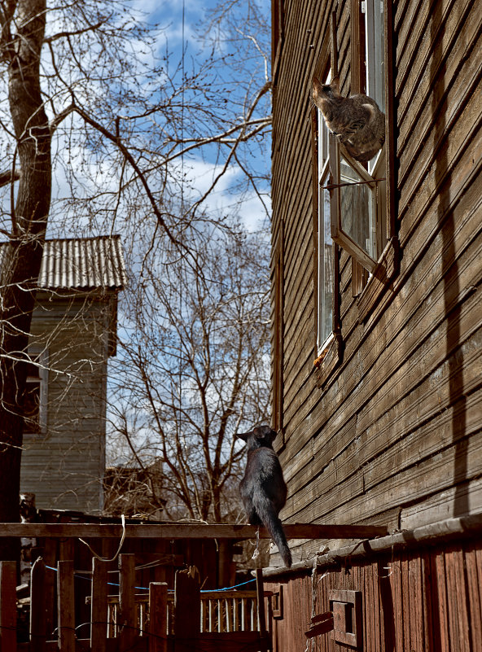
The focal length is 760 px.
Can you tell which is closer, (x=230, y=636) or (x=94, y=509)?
(x=230, y=636)

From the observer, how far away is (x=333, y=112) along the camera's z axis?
15.3 feet

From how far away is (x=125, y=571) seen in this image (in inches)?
187

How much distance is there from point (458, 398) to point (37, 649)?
9.45 ft

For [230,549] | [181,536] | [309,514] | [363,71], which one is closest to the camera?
[181,536]

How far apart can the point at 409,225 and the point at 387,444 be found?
1.18m

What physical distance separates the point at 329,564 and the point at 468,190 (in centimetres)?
267

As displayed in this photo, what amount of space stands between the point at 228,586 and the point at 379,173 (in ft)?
29.2

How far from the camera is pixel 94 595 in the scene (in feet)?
15.1

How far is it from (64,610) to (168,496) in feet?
49.9

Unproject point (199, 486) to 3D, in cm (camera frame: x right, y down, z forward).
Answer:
(-104, 405, 1925)

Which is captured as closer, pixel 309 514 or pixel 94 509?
pixel 309 514

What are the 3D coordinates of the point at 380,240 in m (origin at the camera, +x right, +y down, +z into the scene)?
(0.84, -0.52, 4.60)

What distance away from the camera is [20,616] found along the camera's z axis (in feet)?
35.2

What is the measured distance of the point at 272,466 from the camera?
16.2 feet

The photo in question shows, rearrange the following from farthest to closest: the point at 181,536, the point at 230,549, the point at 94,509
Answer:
1. the point at 94,509
2. the point at 230,549
3. the point at 181,536

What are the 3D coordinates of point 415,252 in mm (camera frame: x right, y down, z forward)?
(834, -350, 3639)

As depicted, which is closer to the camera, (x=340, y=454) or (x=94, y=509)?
(x=340, y=454)

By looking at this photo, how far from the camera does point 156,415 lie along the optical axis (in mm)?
17703

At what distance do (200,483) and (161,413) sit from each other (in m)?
2.33

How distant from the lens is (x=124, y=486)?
18.6 meters

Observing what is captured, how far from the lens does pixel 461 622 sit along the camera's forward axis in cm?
264

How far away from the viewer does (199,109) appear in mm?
15203
